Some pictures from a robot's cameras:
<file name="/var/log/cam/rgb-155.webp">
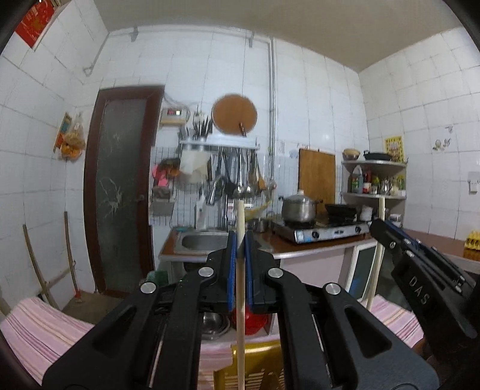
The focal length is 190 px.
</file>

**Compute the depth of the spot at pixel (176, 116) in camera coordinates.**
1.27 m

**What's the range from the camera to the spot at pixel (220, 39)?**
1.35 m

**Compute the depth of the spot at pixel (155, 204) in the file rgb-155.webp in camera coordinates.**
1.29 m

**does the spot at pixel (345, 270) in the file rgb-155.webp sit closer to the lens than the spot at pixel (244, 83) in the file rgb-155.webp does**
yes

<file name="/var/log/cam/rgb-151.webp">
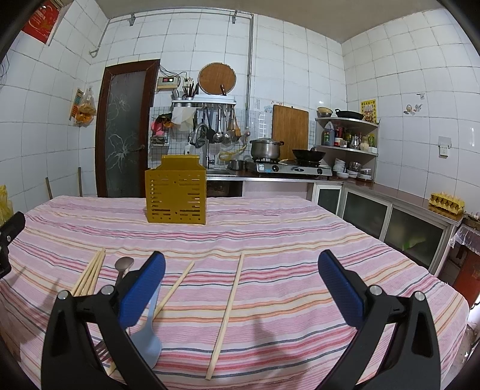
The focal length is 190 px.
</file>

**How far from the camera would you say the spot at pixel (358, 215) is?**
1.31 m

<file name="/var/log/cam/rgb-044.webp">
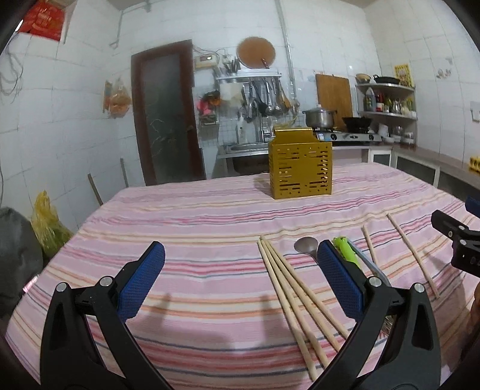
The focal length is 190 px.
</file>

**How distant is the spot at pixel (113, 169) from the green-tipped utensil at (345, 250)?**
1.90 m

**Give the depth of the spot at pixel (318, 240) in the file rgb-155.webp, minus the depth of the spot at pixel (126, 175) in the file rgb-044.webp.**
-0.65 m

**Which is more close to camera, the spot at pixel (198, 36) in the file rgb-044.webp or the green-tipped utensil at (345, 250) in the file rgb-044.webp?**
the green-tipped utensil at (345, 250) in the file rgb-044.webp

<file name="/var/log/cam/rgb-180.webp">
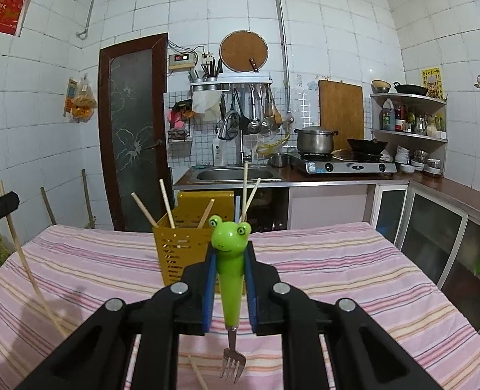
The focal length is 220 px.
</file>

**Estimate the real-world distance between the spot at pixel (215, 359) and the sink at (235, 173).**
1.19 m

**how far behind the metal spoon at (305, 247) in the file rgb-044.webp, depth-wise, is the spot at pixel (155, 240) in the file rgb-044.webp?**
0.05 m

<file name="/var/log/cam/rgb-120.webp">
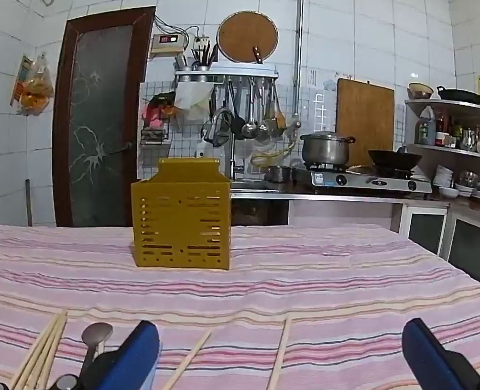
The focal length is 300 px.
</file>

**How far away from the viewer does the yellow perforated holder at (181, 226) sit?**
0.43 m

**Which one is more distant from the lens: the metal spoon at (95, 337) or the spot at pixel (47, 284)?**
the spot at pixel (47, 284)

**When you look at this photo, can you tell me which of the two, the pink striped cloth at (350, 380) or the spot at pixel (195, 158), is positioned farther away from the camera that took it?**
the spot at pixel (195, 158)

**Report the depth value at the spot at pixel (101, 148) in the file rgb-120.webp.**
1.72 m

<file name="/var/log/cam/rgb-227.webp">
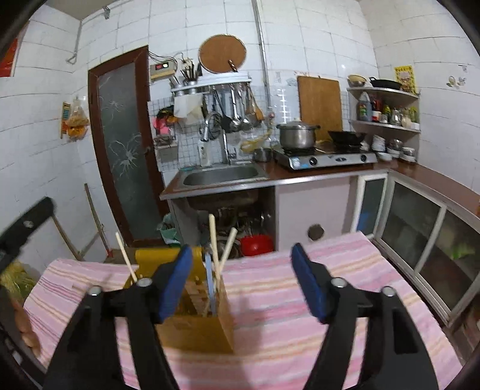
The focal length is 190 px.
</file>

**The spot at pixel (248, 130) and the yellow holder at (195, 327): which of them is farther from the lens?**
the spot at pixel (248, 130)

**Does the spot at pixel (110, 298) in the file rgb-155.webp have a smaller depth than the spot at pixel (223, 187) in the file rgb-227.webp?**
no

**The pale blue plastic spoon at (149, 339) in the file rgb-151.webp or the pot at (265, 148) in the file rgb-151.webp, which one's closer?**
the pale blue plastic spoon

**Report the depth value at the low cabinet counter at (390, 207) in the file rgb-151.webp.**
0.95 m

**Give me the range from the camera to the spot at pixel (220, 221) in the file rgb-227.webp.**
1.34 m

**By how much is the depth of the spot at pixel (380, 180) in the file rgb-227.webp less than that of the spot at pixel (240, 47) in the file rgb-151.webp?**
0.44 m

